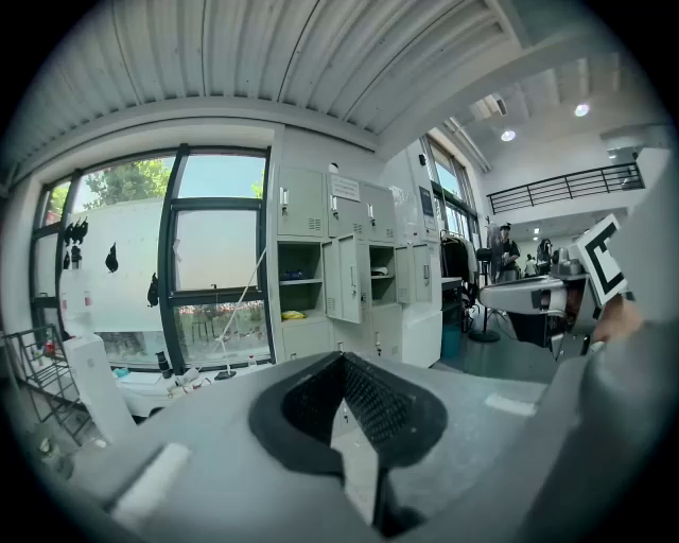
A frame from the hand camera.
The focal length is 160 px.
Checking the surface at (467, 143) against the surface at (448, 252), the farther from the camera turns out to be the surface at (467, 143).
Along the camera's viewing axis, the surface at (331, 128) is 1.35 metres out.
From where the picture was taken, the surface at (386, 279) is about 1.32 metres away.
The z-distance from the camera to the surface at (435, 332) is 1.28 metres.
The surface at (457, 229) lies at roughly 3.35 metres from the camera.
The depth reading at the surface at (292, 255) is 1.18 metres.
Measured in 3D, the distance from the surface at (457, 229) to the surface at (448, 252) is 1.54 metres.
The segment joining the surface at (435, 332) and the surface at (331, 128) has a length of 2.28 metres.
